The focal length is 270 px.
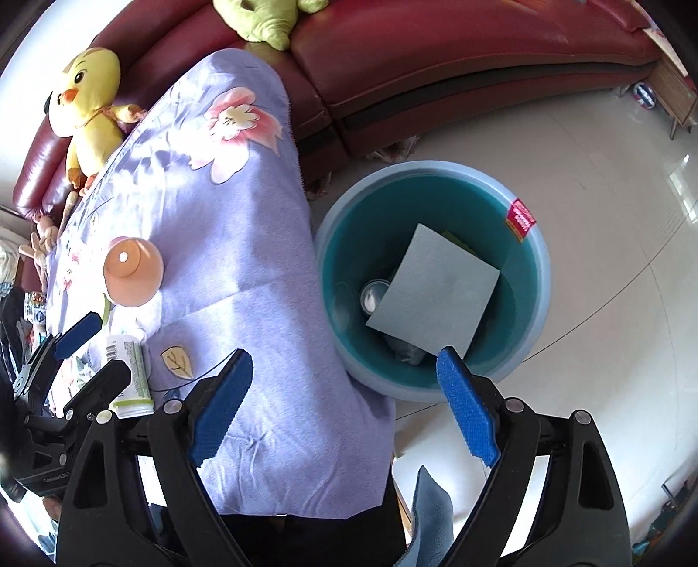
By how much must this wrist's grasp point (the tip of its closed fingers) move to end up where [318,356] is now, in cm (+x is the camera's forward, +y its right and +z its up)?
(4.6, -1.9, -1.4)

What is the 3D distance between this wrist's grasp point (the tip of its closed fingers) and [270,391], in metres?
0.08

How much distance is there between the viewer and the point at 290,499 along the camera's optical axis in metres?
0.15

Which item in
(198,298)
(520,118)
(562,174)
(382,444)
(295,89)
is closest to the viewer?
(382,444)

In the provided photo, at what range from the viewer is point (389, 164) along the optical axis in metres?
0.73

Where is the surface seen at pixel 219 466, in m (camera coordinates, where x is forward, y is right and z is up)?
(0.171, -0.108, -0.159)

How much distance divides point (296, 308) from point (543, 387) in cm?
65.8

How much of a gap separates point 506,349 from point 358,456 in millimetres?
159

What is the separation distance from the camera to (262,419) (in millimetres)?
173

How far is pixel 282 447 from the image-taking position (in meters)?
0.16

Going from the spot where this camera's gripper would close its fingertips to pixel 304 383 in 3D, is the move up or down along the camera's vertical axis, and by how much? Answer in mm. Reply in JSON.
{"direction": "down", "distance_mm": 32}

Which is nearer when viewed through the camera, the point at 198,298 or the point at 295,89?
the point at 198,298

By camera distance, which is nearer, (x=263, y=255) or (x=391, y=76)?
(x=263, y=255)

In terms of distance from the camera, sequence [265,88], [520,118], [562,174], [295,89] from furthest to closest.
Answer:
[520,118] > [562,174] > [295,89] > [265,88]

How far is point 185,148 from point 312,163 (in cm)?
36.3

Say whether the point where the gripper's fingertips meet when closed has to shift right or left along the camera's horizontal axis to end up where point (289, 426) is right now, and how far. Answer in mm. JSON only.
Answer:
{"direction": "left", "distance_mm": 40}

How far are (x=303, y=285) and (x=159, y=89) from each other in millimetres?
973

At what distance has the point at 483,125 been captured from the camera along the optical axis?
0.68 meters

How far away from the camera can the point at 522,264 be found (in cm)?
23.2

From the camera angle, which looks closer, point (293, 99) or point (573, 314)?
point (293, 99)

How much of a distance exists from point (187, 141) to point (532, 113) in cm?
102.7

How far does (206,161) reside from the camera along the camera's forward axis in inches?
10.17

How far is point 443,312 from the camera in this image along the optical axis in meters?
0.31

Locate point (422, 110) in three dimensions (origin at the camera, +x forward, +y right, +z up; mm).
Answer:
(515, 183, 399)

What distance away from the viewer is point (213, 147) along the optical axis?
0.25 meters

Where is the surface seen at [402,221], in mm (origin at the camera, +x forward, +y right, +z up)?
(320, 71, 74)
